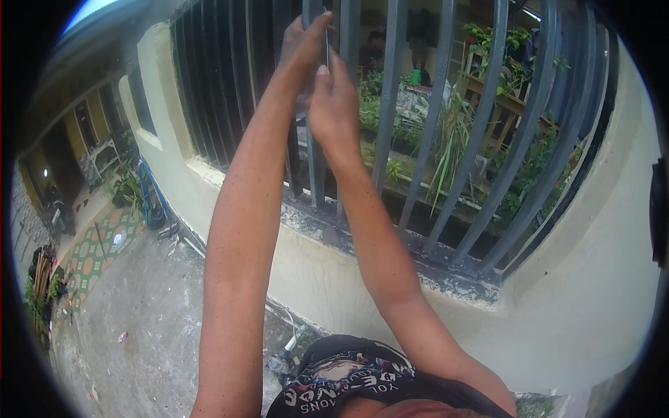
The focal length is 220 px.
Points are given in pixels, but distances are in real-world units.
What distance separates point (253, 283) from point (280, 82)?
235 millimetres

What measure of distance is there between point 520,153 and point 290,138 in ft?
1.301

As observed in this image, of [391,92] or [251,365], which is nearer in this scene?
[251,365]

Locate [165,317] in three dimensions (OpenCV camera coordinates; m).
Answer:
(-1.694, 1.018, 1.377)

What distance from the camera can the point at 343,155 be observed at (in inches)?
9.44

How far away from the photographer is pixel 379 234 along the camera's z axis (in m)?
0.278

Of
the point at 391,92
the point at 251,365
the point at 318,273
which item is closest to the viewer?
the point at 251,365

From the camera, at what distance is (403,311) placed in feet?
0.931

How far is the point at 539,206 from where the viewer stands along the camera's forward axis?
211 mm

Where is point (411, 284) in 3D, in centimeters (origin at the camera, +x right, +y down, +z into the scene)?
(10.5, 10.6, 29.3)

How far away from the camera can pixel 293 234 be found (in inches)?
19.22

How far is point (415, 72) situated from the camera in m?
2.612

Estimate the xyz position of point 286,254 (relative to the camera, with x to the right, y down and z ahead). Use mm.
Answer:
(-151, 119, 588)

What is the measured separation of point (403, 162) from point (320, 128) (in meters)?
1.338

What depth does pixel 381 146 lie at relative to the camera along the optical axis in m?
0.302

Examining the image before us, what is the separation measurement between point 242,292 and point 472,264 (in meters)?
0.418

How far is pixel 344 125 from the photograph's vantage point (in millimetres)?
233

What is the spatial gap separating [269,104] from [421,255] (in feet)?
1.230

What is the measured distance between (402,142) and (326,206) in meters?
1.187

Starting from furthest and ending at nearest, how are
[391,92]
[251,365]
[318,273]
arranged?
[318,273] > [391,92] > [251,365]

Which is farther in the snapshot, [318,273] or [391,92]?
[318,273]

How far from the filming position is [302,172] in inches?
18.92
